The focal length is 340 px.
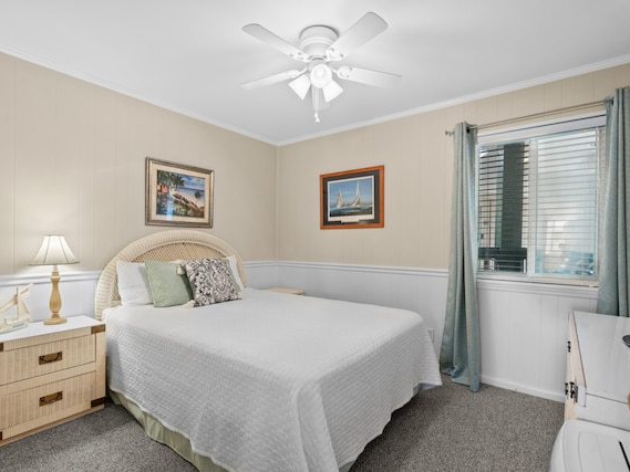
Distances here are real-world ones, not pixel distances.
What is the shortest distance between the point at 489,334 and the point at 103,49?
12.3 feet

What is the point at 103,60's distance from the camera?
2.50 metres

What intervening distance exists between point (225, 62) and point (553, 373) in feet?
11.4

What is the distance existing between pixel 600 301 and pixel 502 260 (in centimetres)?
75

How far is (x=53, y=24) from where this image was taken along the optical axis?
6.84 feet

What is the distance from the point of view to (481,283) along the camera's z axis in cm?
308

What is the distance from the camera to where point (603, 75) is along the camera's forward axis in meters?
2.60

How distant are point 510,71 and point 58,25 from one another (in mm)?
3167

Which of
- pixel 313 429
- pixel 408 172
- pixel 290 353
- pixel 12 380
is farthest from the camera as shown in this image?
pixel 408 172

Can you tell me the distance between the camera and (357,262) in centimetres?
389

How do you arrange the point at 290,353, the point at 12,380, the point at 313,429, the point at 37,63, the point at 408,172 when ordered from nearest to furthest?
the point at 313,429, the point at 290,353, the point at 12,380, the point at 37,63, the point at 408,172

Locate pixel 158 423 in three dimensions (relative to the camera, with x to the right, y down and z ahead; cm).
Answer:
(-93, 112, 202)

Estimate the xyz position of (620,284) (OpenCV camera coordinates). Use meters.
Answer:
(2.05, 0.33, 2.38)

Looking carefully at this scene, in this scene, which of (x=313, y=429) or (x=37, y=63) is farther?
(x=37, y=63)

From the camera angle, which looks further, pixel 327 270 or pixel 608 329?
pixel 327 270

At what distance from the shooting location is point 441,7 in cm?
195

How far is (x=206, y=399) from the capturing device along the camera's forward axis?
1.71 meters

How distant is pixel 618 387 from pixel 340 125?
11.0 ft

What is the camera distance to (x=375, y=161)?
3731 millimetres

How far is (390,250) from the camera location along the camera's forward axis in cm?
364

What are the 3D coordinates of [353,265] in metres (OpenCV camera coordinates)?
(0.43, 0.34, 3.89)

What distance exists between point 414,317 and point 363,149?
2029 mm

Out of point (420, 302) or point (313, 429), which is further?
point (420, 302)
